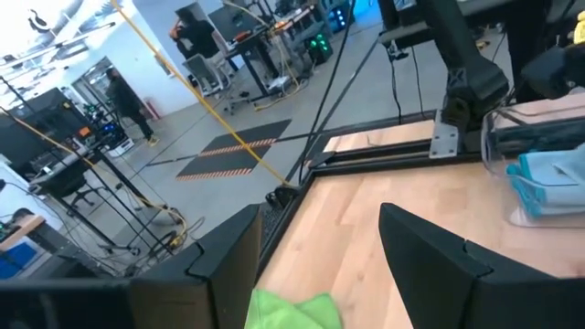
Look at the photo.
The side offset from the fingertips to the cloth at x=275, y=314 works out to 4.0 centimetres left.
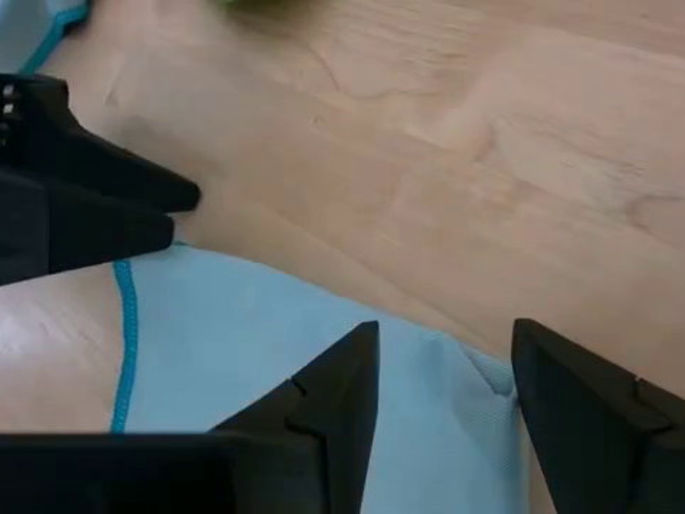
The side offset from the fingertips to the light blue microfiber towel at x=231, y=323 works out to 7.9 centimetres left.
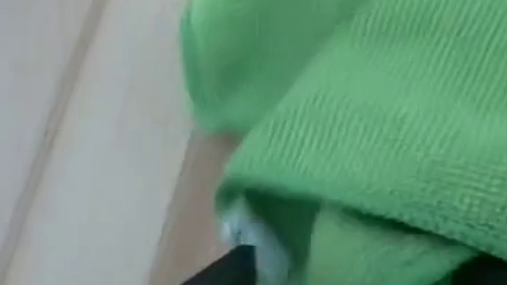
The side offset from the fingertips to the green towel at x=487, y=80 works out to 2.7 centimetres right.
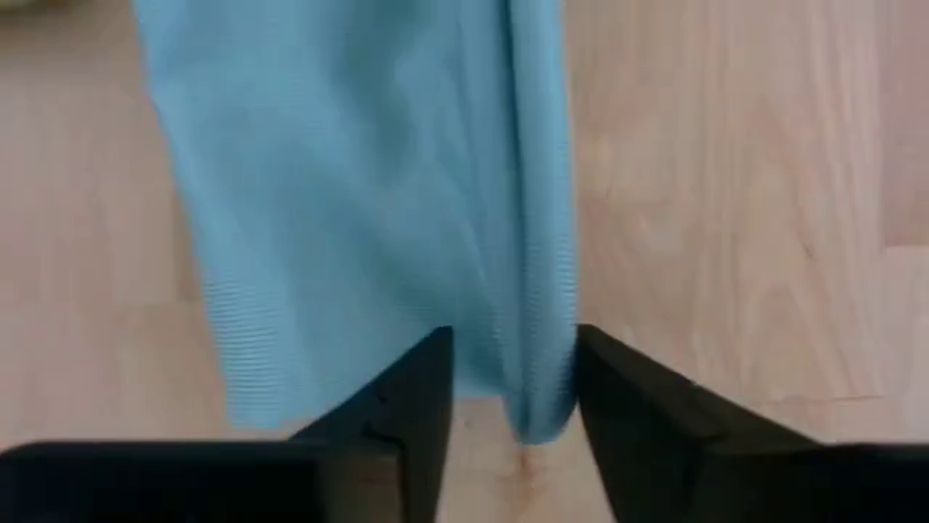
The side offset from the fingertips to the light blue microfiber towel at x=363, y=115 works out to 3.9 centimetres left.
